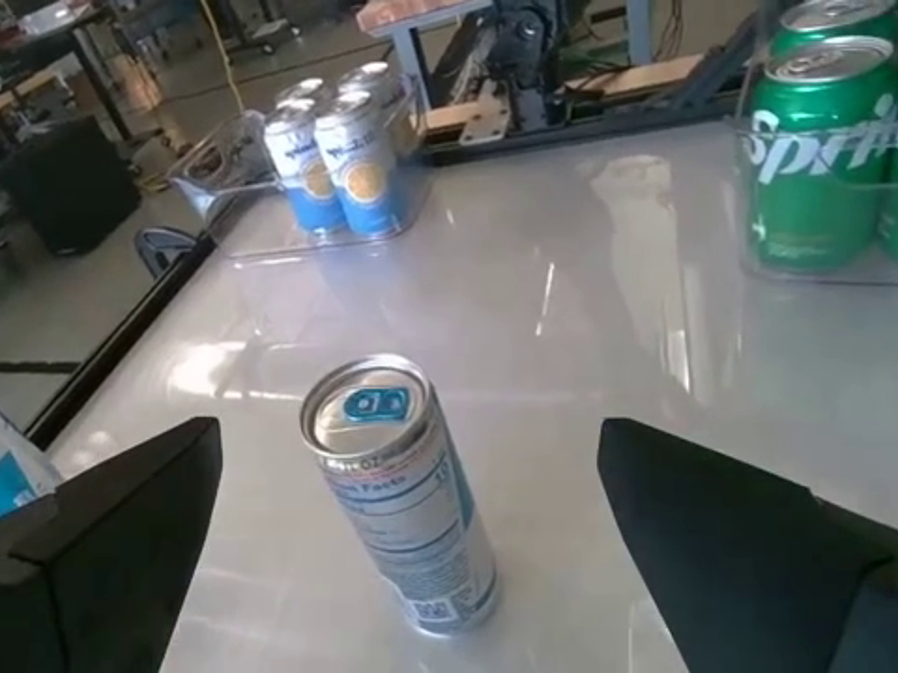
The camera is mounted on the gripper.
Q1. Is the slim silver-blue can more than 80mm wide, edge to edge? True or false?
A1. False.

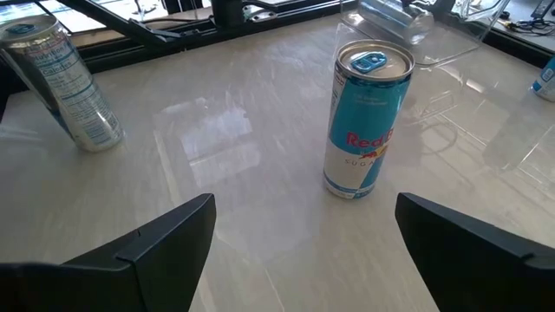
Q2. Is the pale blue can more than 70mm wide, edge to edge? True or false?
A2. False.

